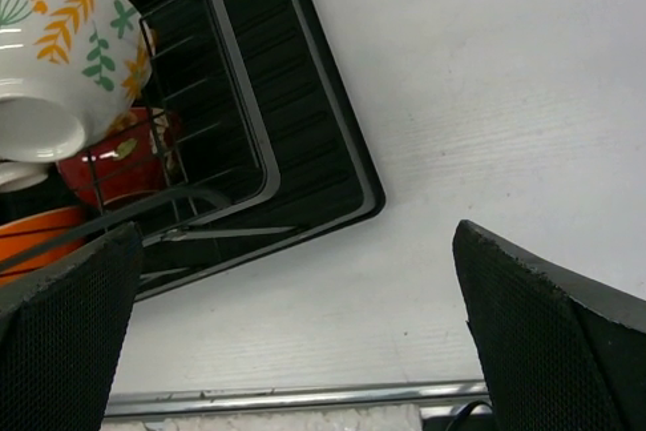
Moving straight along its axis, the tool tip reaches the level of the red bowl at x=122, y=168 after 7.4 in.
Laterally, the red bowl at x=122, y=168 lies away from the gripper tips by 5.8 in left.
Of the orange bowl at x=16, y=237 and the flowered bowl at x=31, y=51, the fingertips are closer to the flowered bowl.
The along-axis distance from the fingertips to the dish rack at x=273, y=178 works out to 2.5 in.
